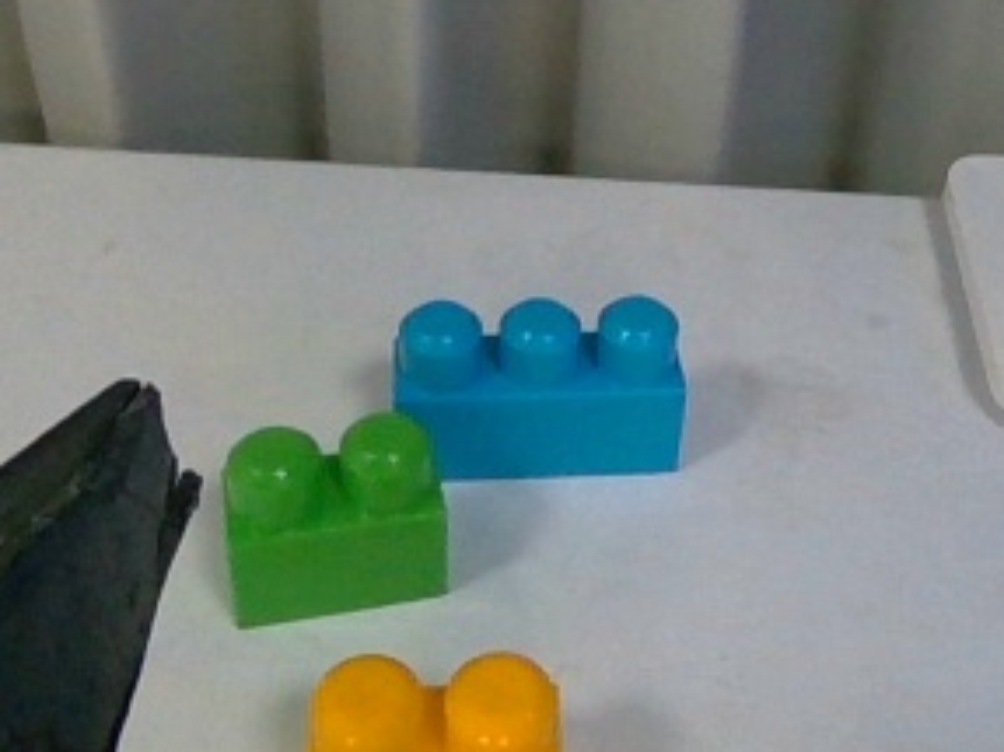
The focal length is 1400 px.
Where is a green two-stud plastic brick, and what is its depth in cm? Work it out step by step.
Pixel: (330, 536)
Opposite edges: (228, 531), (443, 503)
Size in pixels = √((443 − 228)² + (531 − 503)²) = 217 px
Physical size ≈ 6.3 cm
Distance = focal length × physical size ÷ size in pixels = 1400 × 6.3 ÷ 217 = 40.6 cm
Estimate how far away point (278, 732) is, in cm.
39.7
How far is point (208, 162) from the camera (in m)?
0.648
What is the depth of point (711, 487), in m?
0.491
